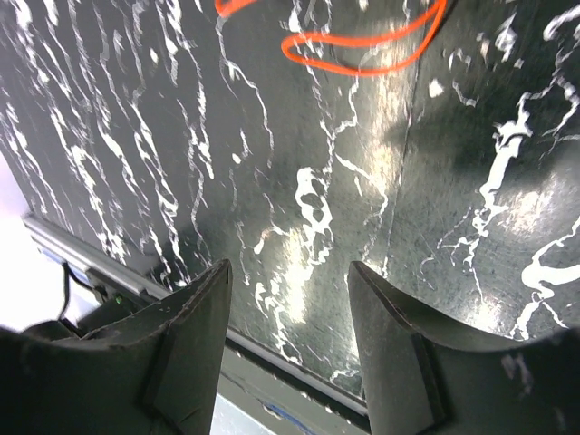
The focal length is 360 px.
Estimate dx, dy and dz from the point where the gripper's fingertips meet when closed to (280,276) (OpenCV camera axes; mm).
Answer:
(-9, 25, 132)

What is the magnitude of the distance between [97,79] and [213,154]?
0.133m

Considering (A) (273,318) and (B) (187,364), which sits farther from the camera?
(A) (273,318)

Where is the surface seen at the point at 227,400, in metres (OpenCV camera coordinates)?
(-0.087, 0.237, 0.467)

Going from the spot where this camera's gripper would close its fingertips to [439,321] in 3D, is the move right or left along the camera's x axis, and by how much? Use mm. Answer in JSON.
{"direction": "right", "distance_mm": 37}

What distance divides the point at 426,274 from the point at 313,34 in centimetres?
14.1

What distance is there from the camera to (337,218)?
220 millimetres

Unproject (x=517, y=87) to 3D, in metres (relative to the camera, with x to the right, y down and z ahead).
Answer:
(0.087, -0.052, 0.137)

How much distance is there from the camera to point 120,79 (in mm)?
276

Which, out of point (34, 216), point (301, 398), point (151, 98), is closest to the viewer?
point (151, 98)

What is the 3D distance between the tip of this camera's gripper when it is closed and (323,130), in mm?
85

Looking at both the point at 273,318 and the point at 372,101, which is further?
the point at 273,318

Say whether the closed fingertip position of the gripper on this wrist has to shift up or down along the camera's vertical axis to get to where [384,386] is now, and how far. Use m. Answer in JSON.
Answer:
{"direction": "down", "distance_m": 0.024}

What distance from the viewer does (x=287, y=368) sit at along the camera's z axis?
351 mm

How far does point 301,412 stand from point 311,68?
1.104ft

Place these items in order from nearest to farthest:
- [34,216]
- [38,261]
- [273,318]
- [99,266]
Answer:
[273,318], [99,266], [34,216], [38,261]

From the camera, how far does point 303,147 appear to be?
0.685ft

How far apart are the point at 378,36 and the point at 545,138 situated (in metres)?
0.081

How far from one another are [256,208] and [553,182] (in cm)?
17.5

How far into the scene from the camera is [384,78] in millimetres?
163

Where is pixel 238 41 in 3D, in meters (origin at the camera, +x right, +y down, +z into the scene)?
(-0.031, -0.101, 0.198)

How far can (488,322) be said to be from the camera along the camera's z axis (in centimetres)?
19.4

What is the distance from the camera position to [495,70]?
0.453ft

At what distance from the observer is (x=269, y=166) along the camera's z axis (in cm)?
23.1

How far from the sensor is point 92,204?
42.2cm
